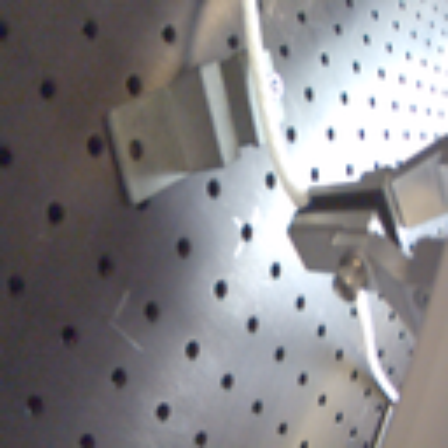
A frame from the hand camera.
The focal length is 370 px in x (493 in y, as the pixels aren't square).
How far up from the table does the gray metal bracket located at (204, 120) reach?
About 2.9 cm
